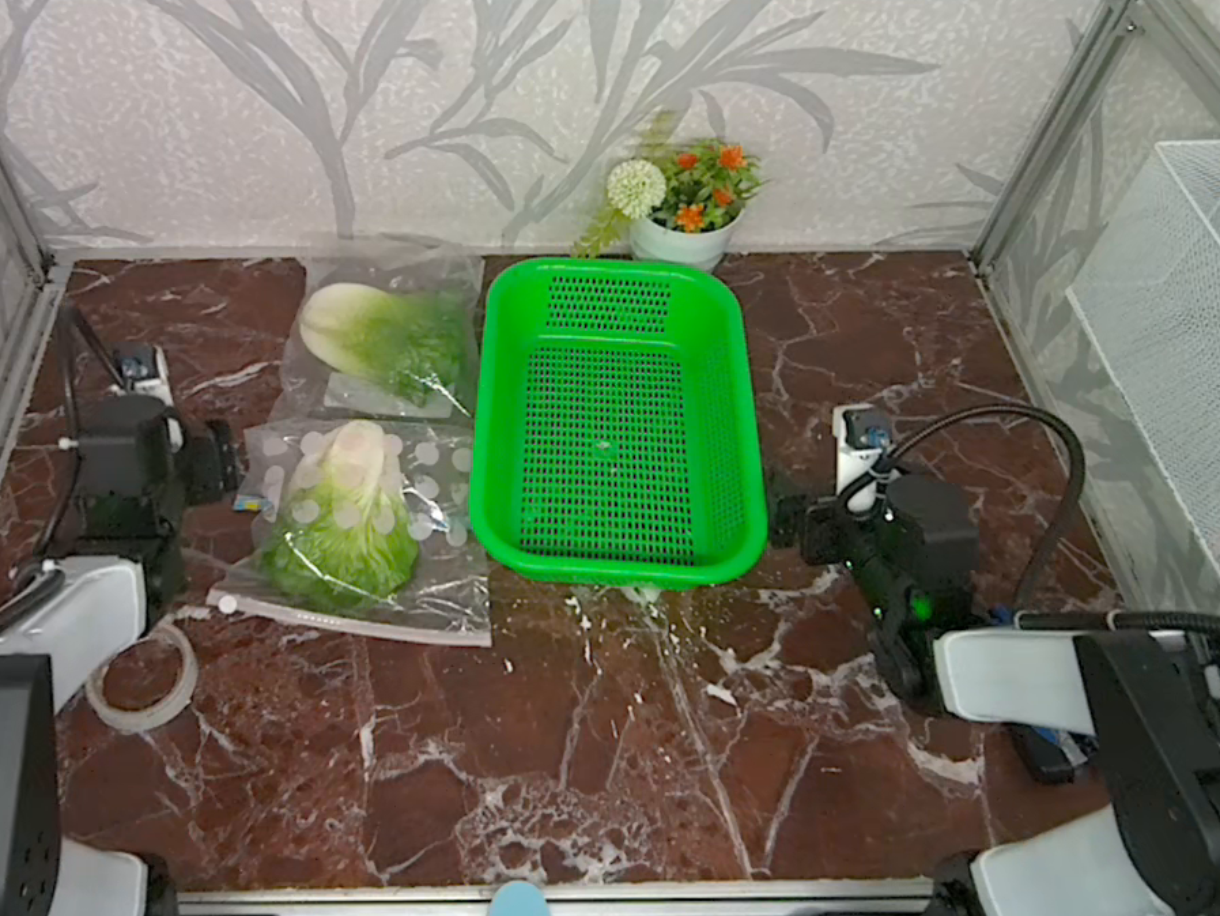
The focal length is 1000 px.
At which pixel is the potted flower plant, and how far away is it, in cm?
(673, 206), 110.5 cm
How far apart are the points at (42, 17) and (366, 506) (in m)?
0.597
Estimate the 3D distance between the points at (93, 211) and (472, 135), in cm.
47.7
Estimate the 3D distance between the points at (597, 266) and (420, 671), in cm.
46.2
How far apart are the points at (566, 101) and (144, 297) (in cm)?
54.7
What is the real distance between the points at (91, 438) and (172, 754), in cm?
32.5
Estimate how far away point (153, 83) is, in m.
1.083
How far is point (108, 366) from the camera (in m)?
0.789
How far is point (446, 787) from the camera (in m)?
0.844
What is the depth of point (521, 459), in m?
1.043
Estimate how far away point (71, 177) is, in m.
1.183
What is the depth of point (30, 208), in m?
1.202
